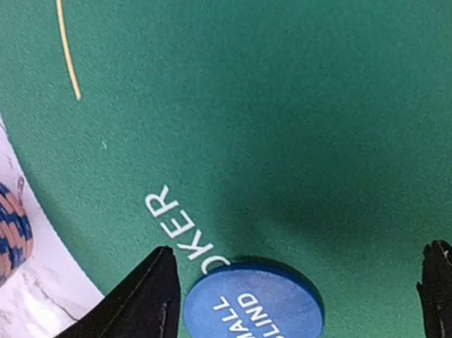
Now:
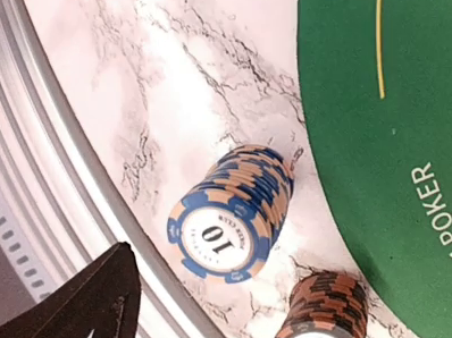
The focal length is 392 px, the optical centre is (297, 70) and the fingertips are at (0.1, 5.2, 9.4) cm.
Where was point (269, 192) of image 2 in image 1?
out of view
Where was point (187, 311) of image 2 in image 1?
out of view
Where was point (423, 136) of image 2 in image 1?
[146, 147]
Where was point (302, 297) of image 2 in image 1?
out of view
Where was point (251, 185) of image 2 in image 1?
out of view
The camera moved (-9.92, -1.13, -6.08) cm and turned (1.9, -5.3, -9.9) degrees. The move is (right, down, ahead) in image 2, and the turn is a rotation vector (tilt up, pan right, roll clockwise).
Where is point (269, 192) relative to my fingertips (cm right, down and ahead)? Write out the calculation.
Match in image 1: out of view, so can't triangulate
Depth by eye ≈ 14.8 cm
Right of the camera ≈ -1.1 cm
Down from the camera ≈ 4.8 cm
Offset = (right, down, depth) − fingertips = (-1.1, 4.8, 14.8) − (0.1, 5.2, 9.4) = (-1.2, -0.4, 5.4) cm
Between the fingers? no
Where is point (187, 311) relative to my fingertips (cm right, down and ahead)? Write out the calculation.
Match in image 1: out of view, so can't triangulate
Depth by eye ≈ 19.7 cm
Right of the camera ≈ -6.5 cm
Down from the camera ≈ 14.4 cm
Offset = (right, down, depth) − fingertips = (-6.5, 14.4, 19.7) − (0.1, 5.2, 9.4) = (-6.6, 9.2, 10.3) cm
Between the fingers? no
